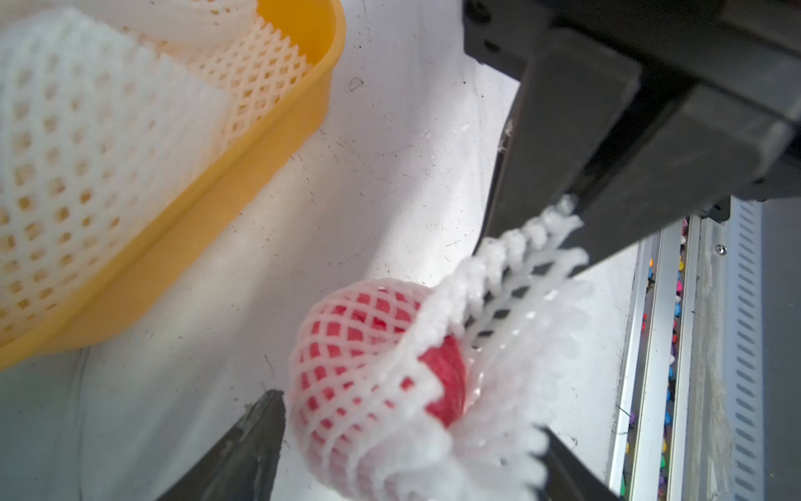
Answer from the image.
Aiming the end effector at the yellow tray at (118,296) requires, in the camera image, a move up.
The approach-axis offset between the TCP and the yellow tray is 3.6cm.
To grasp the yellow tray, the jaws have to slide left.
